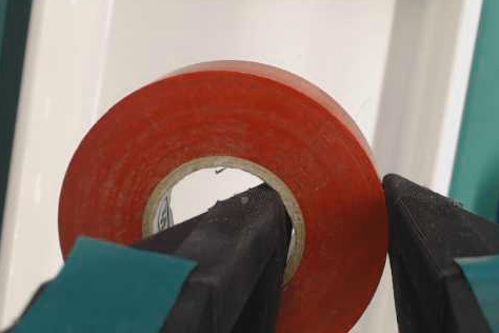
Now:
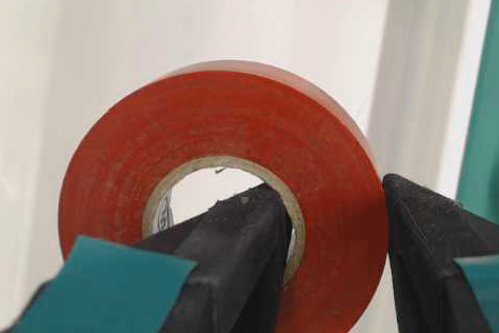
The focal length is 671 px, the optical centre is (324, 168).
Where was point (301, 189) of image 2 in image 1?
moved
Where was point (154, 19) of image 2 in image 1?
[187, 60]
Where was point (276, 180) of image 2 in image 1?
moved
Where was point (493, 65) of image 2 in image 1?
[476, 102]
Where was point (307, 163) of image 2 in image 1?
moved
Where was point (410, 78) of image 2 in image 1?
[405, 112]
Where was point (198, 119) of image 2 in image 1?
moved
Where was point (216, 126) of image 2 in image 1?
moved
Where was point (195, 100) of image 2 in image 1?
moved
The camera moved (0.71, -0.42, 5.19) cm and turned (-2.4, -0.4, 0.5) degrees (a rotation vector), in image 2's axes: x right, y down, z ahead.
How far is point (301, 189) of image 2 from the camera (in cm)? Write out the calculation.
In image 1: it moved, so can't triangulate
Depth by eye ≈ 14.3 cm
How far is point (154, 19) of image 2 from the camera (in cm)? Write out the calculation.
In image 1: (187, 60)
Lens distortion: small
Corrected for the turn = (187, 60) rotated by (2.4, 0.4, -0.5) degrees = (190, 32)
Shift in x = 190 - 154 = 36 px
Pixels from centre = 190 - 324 = -134 px
Depth = (focal length * move right - pixels from centre * move ahead) / shift = (671 * 0.71 - (-134) * 5.19) / 36 = (476.41 - (-695.46)) / 36 = 1171.87 / 36 = 32.6 cm
